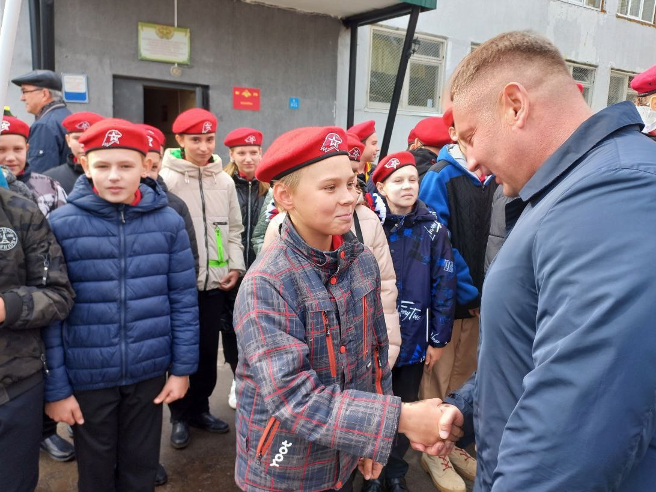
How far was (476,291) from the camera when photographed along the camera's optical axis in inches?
126

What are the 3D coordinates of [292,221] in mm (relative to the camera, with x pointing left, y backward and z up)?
(127, -1836, 88)

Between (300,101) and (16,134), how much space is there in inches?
231

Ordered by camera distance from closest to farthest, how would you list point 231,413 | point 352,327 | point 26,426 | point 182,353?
point 352,327 → point 26,426 → point 182,353 → point 231,413

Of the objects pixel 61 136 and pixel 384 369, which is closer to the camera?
pixel 384 369

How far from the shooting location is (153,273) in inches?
97.0

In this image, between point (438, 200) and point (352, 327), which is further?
point (438, 200)

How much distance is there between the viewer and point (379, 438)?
1.40 metres

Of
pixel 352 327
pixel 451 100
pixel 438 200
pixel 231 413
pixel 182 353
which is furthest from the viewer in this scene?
pixel 231 413

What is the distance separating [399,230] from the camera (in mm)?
2926

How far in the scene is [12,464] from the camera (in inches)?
79.7

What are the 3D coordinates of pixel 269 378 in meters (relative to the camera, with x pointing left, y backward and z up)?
(0.17, -1.47, -0.38)

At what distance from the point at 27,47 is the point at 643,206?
7.46m

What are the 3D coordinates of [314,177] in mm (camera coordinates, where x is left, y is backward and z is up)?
(46, -1743, 238)

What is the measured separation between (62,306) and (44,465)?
1.69 meters

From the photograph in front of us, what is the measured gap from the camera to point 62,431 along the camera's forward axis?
3.56 meters

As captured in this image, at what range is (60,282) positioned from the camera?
2.14m

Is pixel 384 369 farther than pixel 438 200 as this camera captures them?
No

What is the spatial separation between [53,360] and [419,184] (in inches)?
99.7

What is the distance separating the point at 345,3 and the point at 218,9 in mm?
1966

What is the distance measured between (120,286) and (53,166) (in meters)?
2.52

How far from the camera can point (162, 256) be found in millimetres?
2492

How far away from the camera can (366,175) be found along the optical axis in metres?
4.79
